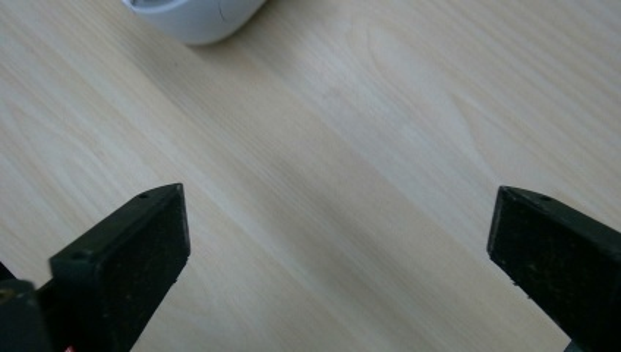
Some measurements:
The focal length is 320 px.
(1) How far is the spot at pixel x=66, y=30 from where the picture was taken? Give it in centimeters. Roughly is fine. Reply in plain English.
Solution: The range from the camera to the spot at pixel x=66, y=30 is 21 cm.
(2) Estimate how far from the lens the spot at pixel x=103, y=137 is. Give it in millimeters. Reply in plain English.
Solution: Relative to the camera, the spot at pixel x=103, y=137 sits at a depth of 195 mm.
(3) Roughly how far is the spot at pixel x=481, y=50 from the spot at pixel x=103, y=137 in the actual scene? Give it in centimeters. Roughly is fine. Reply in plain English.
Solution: A straight line from the spot at pixel x=481, y=50 to the spot at pixel x=103, y=137 would be 25 cm long.
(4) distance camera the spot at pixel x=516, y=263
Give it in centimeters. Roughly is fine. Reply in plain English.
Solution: The estimated depth of the spot at pixel x=516, y=263 from the camera is 8 cm.
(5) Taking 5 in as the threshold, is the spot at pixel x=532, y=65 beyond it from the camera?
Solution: Yes.
